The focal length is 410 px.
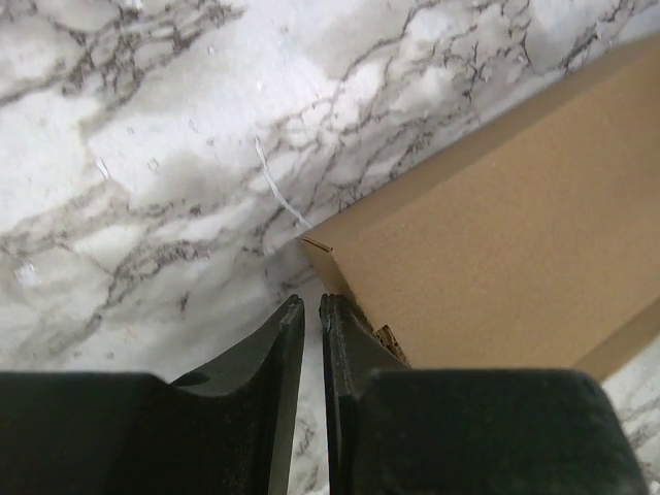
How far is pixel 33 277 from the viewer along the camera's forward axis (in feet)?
0.458

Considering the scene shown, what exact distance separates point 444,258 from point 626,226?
8.0 cm

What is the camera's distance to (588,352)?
0.516 feet

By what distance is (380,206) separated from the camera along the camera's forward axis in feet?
0.480

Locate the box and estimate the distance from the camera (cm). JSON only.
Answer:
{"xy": [506, 237], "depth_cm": 14.1}

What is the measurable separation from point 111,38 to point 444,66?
0.447ft

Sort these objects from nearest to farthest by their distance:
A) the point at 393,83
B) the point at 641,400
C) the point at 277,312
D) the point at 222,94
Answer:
the point at 277,312 < the point at 222,94 < the point at 393,83 < the point at 641,400

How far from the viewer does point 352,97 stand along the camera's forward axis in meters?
0.171

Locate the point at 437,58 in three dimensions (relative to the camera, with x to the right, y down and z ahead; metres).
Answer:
(0.047, -0.088, 0.182)

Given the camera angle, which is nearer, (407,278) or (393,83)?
(407,278)

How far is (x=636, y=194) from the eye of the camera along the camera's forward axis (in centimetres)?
15.4

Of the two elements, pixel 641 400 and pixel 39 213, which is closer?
pixel 39 213

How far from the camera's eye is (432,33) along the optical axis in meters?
0.180

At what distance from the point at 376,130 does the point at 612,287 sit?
114 millimetres

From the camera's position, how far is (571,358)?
0.155 meters

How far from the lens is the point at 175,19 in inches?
5.71

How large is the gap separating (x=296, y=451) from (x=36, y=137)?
160 mm

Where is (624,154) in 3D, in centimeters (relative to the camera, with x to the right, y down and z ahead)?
(11.0, -3.7, 15.1)
